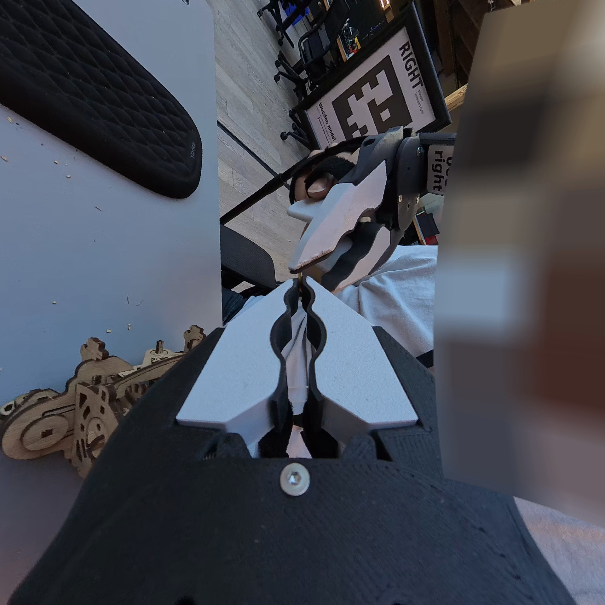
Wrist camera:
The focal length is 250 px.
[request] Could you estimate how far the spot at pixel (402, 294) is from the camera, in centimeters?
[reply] ~33.9 centimeters
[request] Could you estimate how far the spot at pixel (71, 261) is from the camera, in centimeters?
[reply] ~16.4 centimeters
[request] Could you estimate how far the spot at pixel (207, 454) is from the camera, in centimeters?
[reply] ~5.9 centimeters
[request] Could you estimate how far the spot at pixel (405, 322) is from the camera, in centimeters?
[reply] ~30.6 centimeters
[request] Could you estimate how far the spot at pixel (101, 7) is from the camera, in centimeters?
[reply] ~24.7 centimeters
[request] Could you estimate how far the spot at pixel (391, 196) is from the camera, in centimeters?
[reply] ~19.8 centimeters
